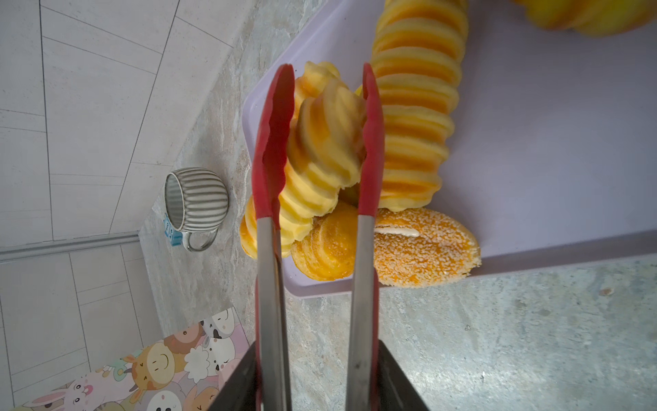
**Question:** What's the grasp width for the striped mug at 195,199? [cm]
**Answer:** approx. 10.9 centimetres

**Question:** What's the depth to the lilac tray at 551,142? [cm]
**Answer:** approx. 14.9 centimetres

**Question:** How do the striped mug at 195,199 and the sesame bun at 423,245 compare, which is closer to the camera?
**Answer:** the sesame bun

